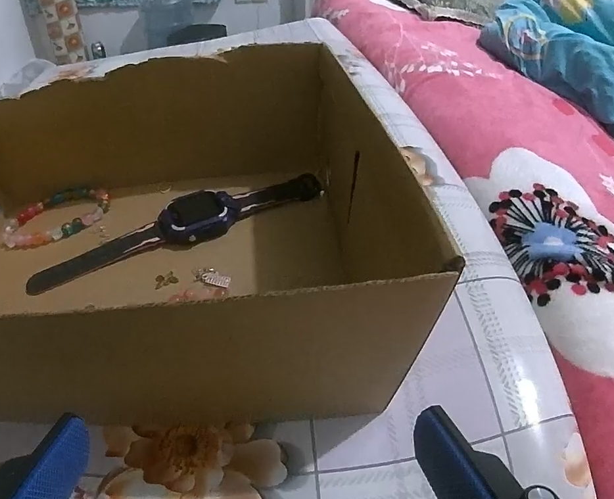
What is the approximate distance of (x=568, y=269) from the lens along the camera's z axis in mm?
242

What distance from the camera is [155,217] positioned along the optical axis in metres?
0.294

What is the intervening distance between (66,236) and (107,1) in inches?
81.62

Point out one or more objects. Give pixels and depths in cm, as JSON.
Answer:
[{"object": "watch", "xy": [187, 225], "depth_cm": 26.8}]

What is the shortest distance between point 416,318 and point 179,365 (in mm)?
85

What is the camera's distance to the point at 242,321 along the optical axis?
0.119 m

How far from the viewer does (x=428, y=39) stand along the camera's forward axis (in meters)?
0.574

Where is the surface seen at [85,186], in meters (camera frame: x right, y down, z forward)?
(-0.189, -0.060, 0.311)

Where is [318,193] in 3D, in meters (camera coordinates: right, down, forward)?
(0.009, -0.044, 0.315)

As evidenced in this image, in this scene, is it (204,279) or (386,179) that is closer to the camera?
(386,179)

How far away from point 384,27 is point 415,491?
2.118 feet

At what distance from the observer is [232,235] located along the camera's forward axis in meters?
0.283

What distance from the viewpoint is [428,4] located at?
0.690 m

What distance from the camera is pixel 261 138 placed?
310 mm

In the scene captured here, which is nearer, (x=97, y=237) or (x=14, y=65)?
(x=97, y=237)

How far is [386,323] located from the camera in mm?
132

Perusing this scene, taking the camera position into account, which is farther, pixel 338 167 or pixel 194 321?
pixel 338 167

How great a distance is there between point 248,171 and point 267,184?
0.070 ft
